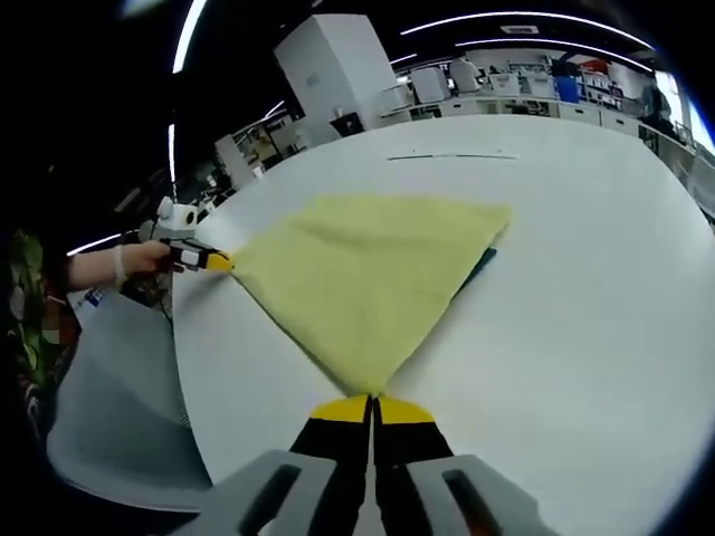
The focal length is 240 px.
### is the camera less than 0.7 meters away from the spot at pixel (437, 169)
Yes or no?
Yes.

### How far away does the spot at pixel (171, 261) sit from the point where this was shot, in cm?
29.8 centimeters.

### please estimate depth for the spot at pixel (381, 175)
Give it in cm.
41.1 centimeters.

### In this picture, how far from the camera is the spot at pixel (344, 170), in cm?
54.4 centimeters.

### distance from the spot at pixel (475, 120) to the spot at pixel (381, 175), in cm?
55.6 centimeters.

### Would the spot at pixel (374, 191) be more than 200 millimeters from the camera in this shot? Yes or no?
Yes.

